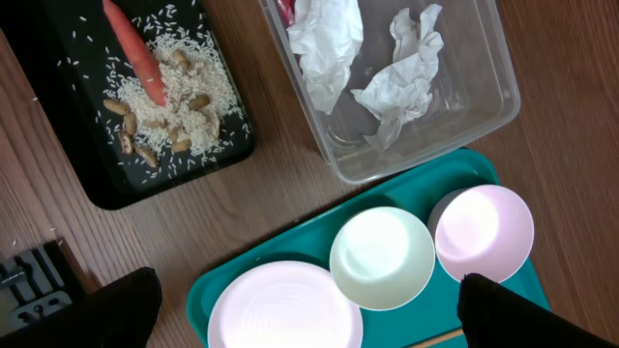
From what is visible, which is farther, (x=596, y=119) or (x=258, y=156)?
(x=596, y=119)

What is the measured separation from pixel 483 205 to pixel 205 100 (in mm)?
351

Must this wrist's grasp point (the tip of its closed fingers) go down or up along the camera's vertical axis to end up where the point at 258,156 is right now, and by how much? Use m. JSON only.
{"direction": "up", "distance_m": 0.056}

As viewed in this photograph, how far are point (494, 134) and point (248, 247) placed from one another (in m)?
0.341

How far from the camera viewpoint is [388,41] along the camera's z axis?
0.361m

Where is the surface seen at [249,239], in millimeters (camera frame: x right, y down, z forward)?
(-76, 77, 381)

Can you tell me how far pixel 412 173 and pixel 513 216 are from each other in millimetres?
128

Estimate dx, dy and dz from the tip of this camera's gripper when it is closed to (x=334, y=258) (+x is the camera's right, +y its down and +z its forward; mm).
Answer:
(28, 64, 274)

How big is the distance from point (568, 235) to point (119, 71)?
0.601m

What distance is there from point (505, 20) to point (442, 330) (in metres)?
0.406

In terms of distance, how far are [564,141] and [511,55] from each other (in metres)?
0.136

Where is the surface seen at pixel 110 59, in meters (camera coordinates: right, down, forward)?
(-0.219, -0.127, 0.339)

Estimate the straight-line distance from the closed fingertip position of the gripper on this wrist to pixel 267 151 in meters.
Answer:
0.287

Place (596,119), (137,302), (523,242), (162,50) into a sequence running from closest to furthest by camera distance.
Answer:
(137,302), (162,50), (523,242), (596,119)

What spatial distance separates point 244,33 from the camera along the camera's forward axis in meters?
0.353

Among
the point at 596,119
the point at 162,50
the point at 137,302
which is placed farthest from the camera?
the point at 596,119

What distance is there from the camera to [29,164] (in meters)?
0.344

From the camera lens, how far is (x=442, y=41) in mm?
319

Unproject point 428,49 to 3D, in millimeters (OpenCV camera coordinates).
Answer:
(121, -130, 323)

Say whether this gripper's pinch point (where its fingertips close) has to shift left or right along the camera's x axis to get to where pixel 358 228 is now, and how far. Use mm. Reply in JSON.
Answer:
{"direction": "right", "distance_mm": 57}

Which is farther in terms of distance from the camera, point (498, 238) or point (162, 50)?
point (498, 238)

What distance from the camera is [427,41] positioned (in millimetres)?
320

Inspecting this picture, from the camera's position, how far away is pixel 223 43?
352 millimetres

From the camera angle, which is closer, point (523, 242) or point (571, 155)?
point (523, 242)

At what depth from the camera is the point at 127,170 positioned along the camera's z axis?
35.5 cm

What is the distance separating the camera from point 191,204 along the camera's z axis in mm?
369

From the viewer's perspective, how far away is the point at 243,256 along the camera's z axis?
372 millimetres
